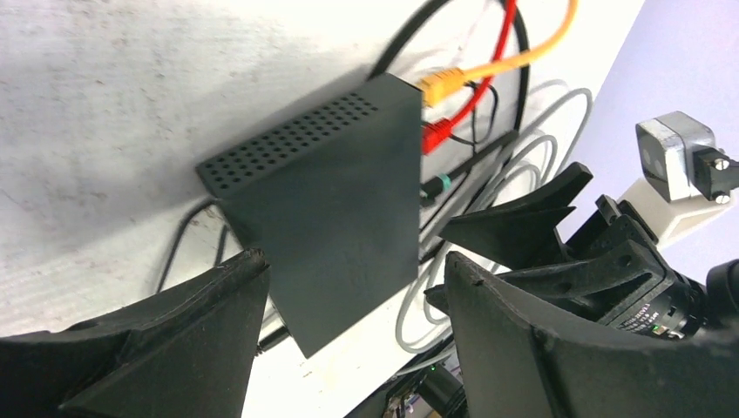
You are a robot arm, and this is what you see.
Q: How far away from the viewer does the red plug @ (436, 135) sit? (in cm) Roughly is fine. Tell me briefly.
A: It's 21 cm away.
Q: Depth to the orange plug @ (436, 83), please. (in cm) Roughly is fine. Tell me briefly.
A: Its depth is about 18 cm.
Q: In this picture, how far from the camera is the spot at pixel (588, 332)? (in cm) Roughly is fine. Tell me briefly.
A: It's about 7 cm away.
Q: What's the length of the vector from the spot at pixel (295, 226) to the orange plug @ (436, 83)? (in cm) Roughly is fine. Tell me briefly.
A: Around 10 cm, point to point.
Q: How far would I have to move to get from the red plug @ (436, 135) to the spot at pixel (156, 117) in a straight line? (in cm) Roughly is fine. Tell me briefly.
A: Somewhere around 14 cm.
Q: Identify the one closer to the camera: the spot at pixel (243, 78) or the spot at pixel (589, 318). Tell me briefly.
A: The spot at pixel (243, 78) is the nearer one.
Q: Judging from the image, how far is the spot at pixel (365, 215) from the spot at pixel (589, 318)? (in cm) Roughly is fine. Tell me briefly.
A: That's roughly 14 cm.
